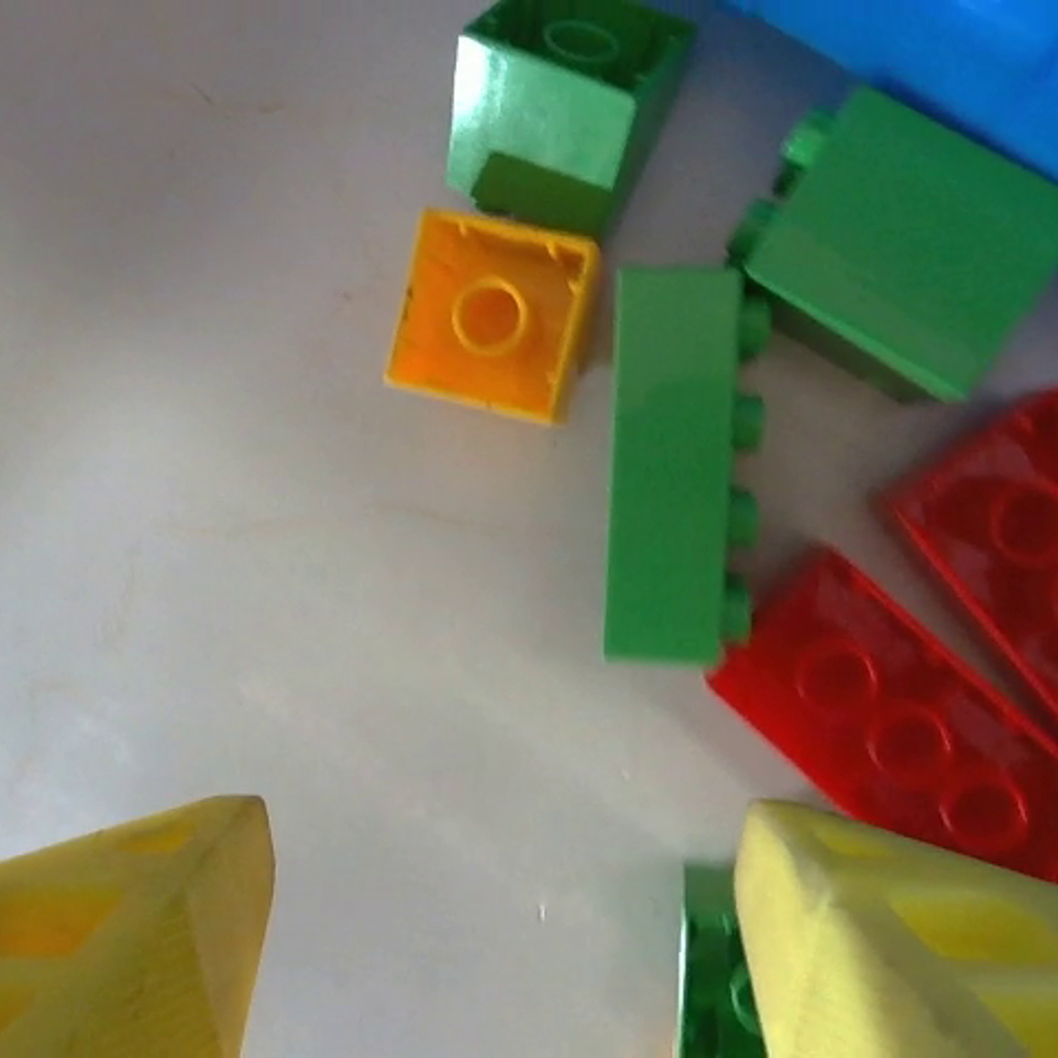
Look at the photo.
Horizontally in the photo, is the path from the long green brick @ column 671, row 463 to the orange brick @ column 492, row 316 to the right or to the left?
left

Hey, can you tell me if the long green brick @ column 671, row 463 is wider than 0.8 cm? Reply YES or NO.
YES

